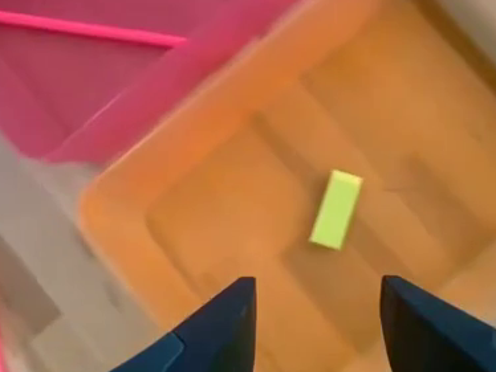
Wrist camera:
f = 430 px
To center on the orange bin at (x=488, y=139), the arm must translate right.
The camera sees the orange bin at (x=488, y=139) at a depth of 28 centimeters.
